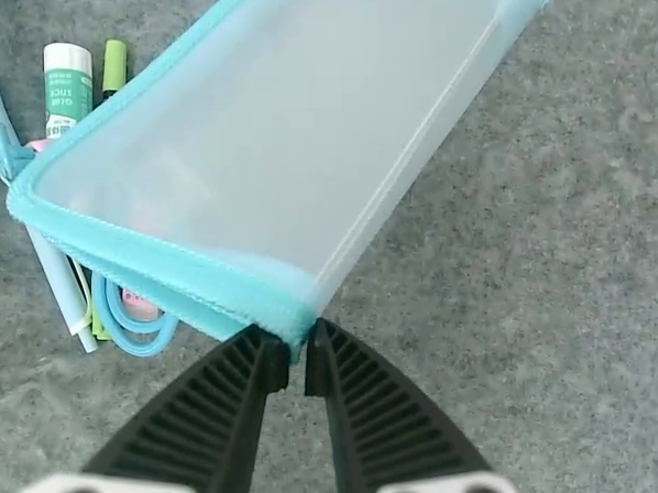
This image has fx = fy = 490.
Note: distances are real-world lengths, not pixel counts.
(1) How far does the spot at pixel (102, 414) sit from the spot at pixel (74, 99)?
Solution: about 5.6 inches
(2) Of the spot at pixel (546, 35) and the spot at pixel (417, 479), which one is farther from the camera?
Solution: the spot at pixel (546, 35)
(3) Let me know whether the spot at pixel (406, 339) is farther from the camera than 20 inches. Answer yes or no.
Solution: no
(4) I need to know if the spot at pixel (74, 99) is closer than 5 inches to the camera. Answer yes or no.
Solution: no
(5) From the camera's point of view, how much farther is the spot at pixel (568, 140) than the spot at pixel (102, 414)?
Solution: about 1.4 inches
(6) Depth reading at the spot at pixel (40, 266)?
Solution: about 9.1 inches
(7) Between the spot at pixel (568, 140) and the spot at pixel (546, 35), what's the distance?
Solution: about 2.3 inches
